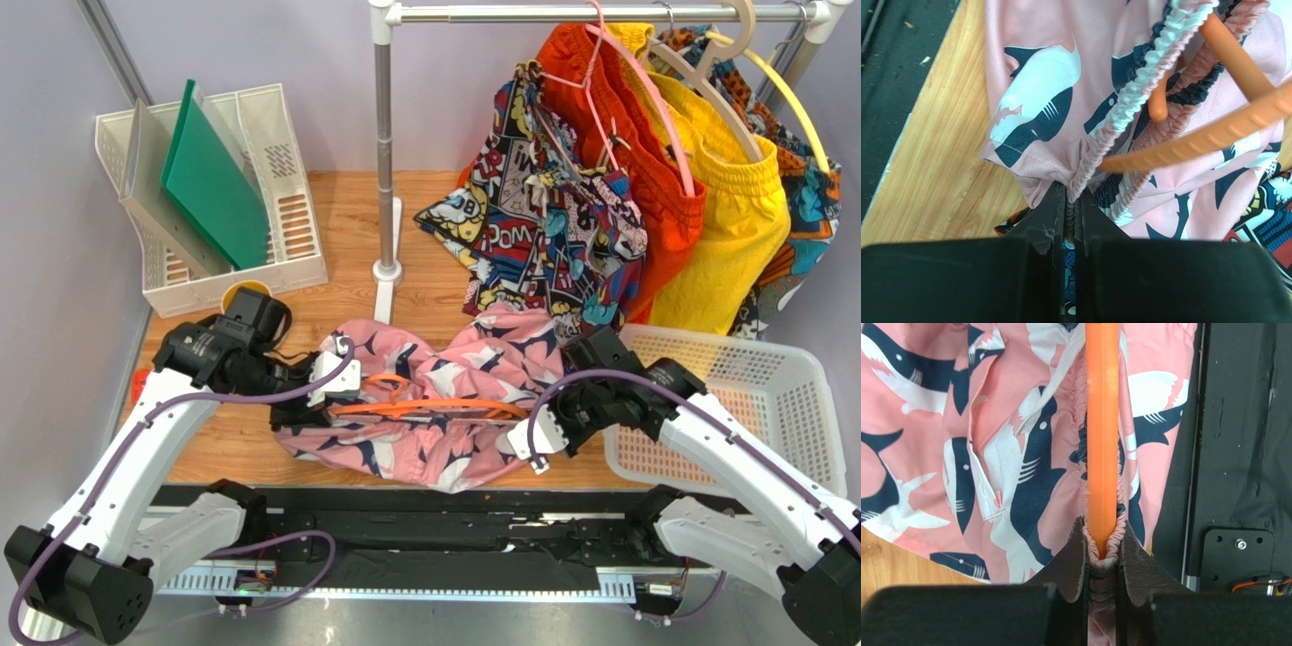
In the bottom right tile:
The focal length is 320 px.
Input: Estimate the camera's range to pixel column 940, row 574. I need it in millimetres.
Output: 329 millimetres.
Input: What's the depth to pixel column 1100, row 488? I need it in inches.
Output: 4 inches.
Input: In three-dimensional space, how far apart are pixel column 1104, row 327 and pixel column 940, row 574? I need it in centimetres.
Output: 30 centimetres.
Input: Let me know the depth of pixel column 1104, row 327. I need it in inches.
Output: 4 inches.
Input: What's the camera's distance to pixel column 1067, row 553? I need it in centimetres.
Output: 10 centimetres.
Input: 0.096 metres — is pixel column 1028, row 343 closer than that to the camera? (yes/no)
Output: No.
